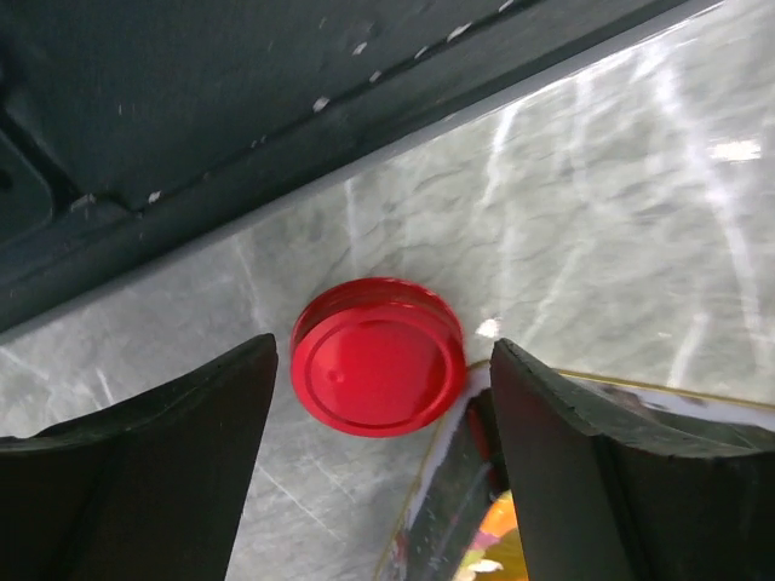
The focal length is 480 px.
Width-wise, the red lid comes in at 59 mm.
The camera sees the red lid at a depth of 169 mm.
